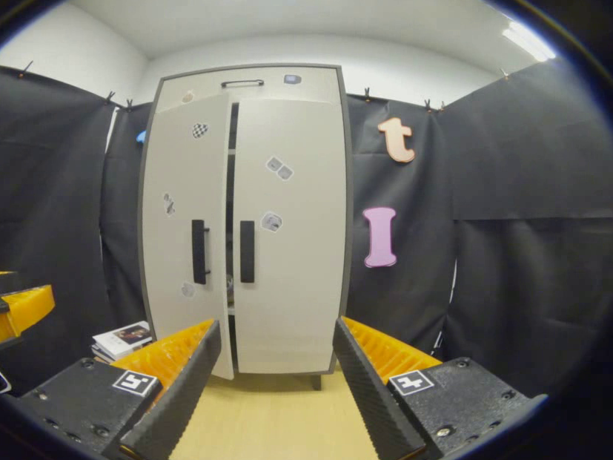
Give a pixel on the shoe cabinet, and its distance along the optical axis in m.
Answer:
(244, 219), 0.481 m

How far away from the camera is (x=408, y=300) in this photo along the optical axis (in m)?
1.125

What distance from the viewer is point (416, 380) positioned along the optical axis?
68 millimetres

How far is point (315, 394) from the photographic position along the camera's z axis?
581mm

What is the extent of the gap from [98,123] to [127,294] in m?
1.025

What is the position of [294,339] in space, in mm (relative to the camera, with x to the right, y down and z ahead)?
(-21, 302, 523)

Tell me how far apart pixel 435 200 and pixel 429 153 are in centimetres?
28.8

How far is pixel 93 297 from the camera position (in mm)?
749

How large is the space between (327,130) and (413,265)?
0.911 metres

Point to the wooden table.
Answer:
(270, 426)

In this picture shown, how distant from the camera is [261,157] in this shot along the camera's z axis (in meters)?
0.481

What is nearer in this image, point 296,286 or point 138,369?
point 138,369

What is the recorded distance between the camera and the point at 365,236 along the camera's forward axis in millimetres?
1122

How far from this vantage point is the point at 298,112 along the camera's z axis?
1.613ft

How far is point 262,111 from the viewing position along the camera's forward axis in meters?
0.473

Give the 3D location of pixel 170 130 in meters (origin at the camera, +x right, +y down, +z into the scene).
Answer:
(-0.325, -0.283, 0.464)

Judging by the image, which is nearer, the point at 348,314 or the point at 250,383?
the point at 250,383

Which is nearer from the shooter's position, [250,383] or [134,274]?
[250,383]

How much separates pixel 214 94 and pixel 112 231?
90.0cm
